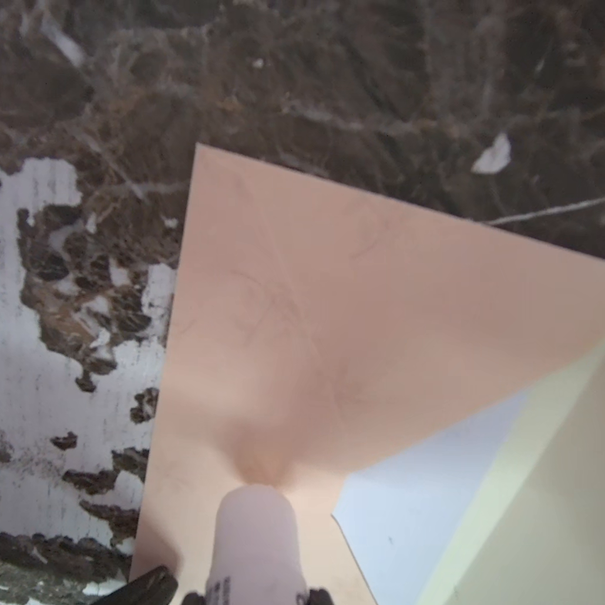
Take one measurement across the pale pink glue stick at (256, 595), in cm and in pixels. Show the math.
Actual size ≈ 2.2 cm
Opposite edges: (205, 595), (308, 595)
Size in the image = 308 - 205 = 103 px
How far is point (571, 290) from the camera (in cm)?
9.9
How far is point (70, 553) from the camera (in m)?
0.151
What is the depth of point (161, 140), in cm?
9.6
